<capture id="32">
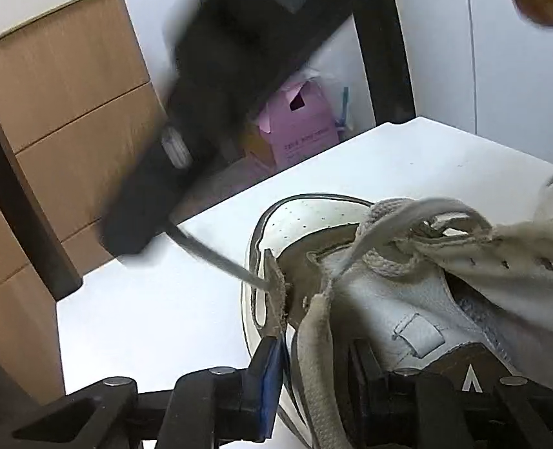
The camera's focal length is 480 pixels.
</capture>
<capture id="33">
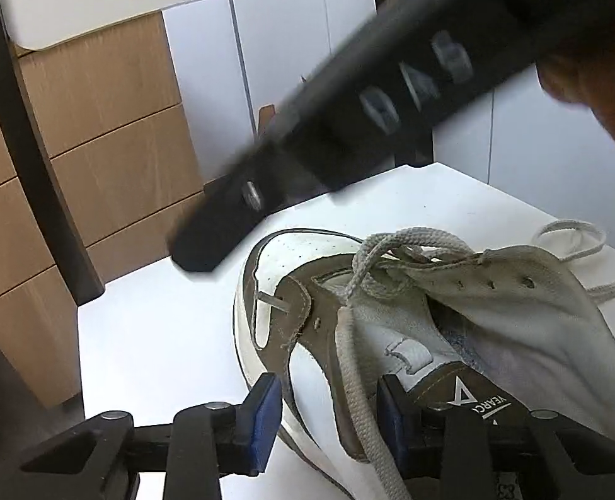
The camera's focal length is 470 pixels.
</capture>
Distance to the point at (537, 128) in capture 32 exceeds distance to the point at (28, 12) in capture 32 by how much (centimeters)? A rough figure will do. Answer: 29 cm
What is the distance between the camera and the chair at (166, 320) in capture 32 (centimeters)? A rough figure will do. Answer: 29 cm
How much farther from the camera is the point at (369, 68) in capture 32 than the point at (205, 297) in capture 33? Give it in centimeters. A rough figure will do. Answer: 10 cm
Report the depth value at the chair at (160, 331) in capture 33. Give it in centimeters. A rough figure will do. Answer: 30 cm
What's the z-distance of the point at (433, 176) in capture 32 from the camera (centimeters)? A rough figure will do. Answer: 34 cm
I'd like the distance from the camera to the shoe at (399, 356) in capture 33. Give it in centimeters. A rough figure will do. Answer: 14 cm
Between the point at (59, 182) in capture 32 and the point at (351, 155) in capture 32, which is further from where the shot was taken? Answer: the point at (59, 182) in capture 32
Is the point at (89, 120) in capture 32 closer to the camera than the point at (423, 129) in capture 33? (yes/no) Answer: no
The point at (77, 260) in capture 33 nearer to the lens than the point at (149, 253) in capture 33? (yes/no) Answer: yes
